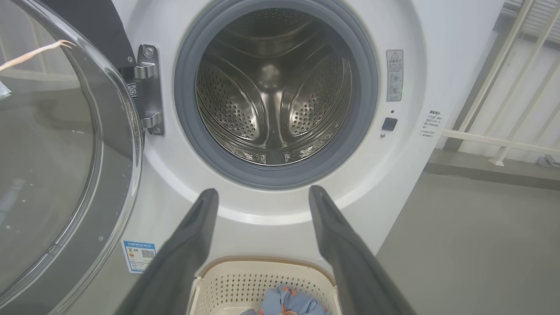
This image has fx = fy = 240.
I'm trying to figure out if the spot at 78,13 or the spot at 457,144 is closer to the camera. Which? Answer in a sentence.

Comparing how far the spot at 78,13 and the spot at 457,144 are from the camera, the nearer is the spot at 78,13.

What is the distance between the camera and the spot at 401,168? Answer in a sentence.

From where the picture was taken, the spot at 401,168 is about 433 millimetres away.

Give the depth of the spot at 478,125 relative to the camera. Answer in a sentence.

The spot at 478,125 has a depth from the camera of 1268 millimetres.

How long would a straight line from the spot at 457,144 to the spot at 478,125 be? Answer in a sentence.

The 3D distance between the spot at 457,144 and the spot at 478,125 comes to 138 millimetres.

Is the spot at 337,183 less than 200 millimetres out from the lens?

No.

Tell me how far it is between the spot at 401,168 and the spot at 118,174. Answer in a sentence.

The vector from the spot at 401,168 to the spot at 118,174 has a length of 433 millimetres.

